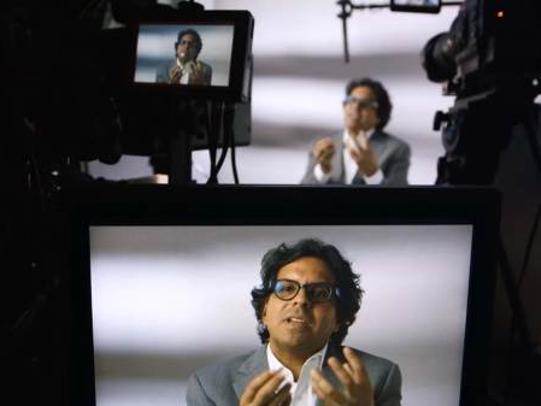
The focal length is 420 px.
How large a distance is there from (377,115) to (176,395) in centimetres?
180

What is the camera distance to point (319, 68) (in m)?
2.57

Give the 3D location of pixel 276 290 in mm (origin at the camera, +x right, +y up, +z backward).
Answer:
(6, -98, -474)

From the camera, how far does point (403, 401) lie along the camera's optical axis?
50 centimetres

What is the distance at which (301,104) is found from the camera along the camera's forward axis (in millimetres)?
2609

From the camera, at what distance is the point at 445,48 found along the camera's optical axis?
1.02m

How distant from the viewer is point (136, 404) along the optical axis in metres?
0.46

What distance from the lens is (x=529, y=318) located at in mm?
1404

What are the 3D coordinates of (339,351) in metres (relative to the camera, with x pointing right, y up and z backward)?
(0.08, -0.17, -0.48)

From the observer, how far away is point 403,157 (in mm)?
1914

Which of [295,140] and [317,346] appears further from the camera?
[295,140]

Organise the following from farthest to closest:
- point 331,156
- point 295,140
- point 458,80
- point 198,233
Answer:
point 295,140 → point 331,156 → point 458,80 → point 198,233

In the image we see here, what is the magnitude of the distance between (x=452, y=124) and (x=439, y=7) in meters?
0.31

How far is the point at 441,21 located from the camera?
93.8 inches

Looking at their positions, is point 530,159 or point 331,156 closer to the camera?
point 530,159

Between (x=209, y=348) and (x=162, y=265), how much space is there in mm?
106

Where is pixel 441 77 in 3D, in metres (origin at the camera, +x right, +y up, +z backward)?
(0.43, 0.32, -1.09)

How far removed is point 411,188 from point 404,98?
2.16m

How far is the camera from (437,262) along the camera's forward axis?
0.48 meters

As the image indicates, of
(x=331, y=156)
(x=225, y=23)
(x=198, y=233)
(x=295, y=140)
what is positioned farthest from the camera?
(x=295, y=140)

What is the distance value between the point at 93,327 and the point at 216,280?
5.4 inches

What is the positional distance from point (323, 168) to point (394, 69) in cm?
92

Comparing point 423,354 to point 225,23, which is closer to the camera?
point 423,354
